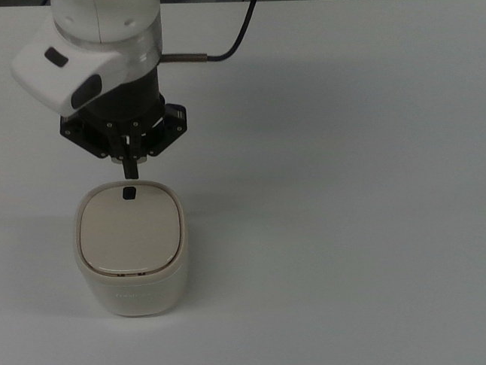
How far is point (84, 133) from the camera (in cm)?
67.2
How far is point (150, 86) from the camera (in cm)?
60.1
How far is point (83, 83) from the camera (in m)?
0.529
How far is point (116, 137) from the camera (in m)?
0.663
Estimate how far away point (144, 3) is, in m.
0.517
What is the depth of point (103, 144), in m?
0.693
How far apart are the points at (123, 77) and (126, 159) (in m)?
0.158
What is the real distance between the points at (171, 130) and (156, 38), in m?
0.125
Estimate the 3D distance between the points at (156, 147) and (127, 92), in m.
0.111
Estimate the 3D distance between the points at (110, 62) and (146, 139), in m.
0.169
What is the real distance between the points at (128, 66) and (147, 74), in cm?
3.7
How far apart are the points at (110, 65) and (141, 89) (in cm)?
5.8
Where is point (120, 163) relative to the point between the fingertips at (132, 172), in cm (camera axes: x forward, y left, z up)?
-2.7, 0.8, 0.7
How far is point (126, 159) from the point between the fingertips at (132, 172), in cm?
3.5
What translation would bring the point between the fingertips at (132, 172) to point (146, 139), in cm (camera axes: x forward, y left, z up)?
-4.4, -2.1, 2.9
